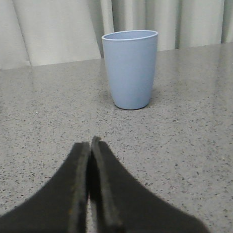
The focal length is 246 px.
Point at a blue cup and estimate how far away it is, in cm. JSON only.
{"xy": [130, 70], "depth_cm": 33.0}
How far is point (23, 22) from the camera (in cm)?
63.8
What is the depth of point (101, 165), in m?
0.094
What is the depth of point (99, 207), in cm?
7.9
